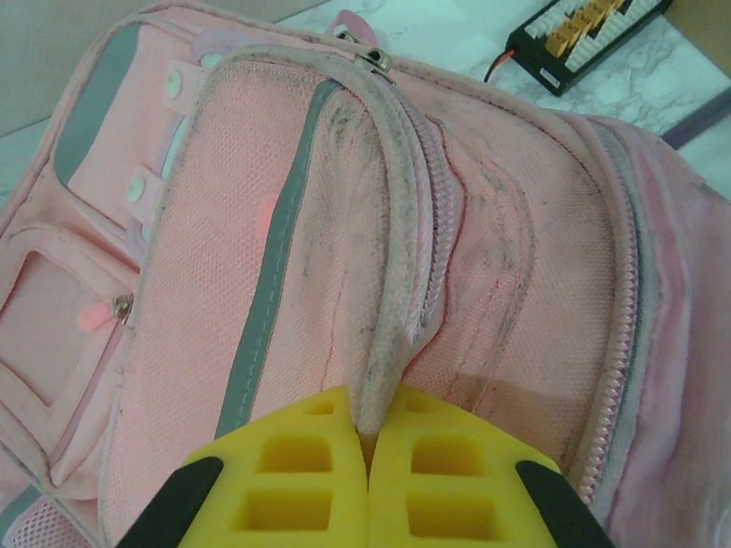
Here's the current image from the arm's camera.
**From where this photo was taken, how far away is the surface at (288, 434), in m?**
approx. 0.071 m

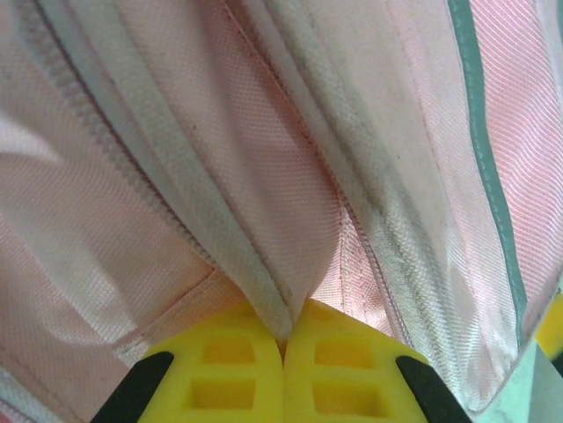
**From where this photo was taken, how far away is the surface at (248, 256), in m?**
approx. 0.065 m

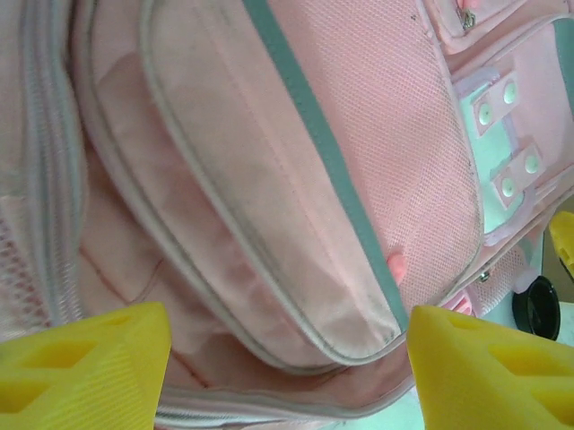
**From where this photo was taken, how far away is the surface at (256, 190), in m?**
approx. 0.149 m

